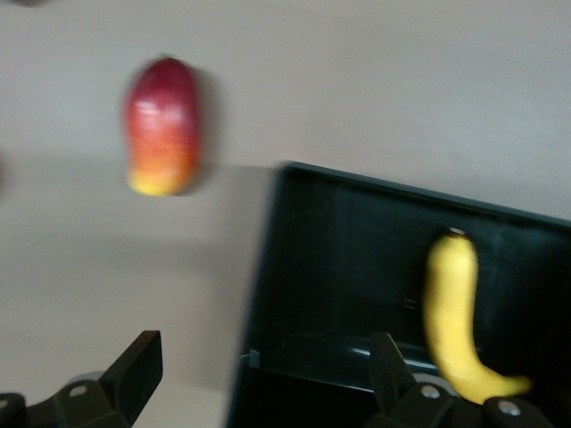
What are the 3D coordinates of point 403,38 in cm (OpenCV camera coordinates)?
(10.9, -16.2, 32.5)

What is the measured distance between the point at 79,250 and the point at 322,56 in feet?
1.04

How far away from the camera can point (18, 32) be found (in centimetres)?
34.0

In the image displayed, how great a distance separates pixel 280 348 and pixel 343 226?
0.496 feet

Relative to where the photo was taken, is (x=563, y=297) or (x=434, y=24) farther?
(x=563, y=297)

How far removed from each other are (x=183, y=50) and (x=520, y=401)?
0.35 meters

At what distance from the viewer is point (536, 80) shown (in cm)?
32.5

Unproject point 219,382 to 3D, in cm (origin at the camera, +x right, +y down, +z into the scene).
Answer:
(-7.4, 19.1, 39.7)

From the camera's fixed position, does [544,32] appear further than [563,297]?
No

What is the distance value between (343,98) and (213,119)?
0.13 meters

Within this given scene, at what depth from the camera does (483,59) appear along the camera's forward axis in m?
0.33

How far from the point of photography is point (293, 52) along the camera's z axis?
0.33 meters

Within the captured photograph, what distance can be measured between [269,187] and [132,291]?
0.19 meters

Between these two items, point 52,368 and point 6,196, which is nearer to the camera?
point 6,196

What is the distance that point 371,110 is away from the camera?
33.7 cm

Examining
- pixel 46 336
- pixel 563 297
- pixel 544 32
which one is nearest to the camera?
pixel 544 32

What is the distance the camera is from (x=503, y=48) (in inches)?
12.68

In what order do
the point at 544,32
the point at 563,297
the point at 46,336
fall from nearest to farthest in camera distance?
the point at 544,32
the point at 563,297
the point at 46,336

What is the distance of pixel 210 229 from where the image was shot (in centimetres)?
36.5

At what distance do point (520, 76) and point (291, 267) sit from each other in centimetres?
28.3

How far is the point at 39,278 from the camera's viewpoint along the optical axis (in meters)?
0.38

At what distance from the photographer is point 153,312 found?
1.262 feet

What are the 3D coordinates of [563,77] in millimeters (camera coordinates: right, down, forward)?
(256, -127, 324)
